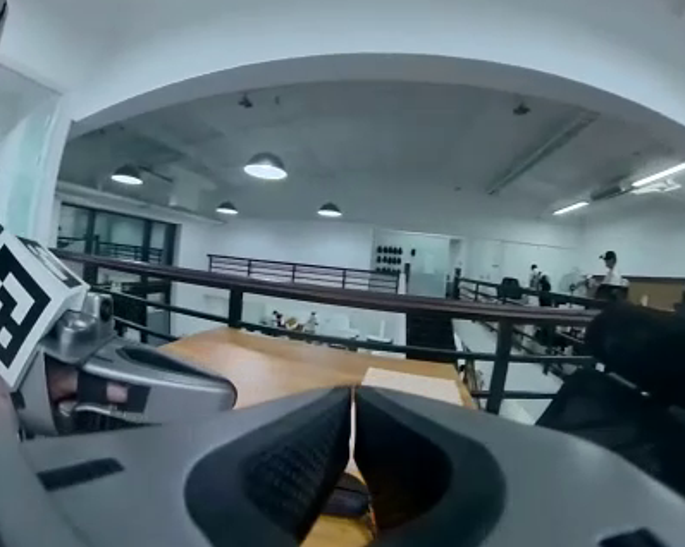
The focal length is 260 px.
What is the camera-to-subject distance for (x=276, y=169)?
9.473 feet

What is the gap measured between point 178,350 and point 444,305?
3.295ft

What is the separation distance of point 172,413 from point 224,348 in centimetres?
81.1

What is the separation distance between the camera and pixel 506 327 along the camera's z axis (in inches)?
39.28

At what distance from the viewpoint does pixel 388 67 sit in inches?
42.20

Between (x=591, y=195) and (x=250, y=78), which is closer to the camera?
(x=250, y=78)

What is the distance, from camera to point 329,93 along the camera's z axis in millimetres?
2742

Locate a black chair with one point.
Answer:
(665, 363)

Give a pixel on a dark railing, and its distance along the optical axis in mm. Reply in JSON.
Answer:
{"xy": [312, 296], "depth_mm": 1121}

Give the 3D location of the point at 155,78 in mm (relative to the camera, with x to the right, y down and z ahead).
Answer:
(-1294, -1311, 1291)

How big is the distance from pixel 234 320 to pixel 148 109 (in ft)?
5.783

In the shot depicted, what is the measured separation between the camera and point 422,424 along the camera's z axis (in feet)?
0.242

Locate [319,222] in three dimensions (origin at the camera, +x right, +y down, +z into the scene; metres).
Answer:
(-0.532, -1.150, 5.822)

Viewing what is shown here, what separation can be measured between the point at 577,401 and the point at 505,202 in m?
5.660

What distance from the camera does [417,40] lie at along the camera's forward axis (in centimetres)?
94.9

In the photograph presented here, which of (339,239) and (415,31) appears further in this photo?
(339,239)

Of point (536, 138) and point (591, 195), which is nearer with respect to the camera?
point (536, 138)

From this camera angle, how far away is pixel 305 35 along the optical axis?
106.5 centimetres

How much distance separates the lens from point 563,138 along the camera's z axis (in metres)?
2.566
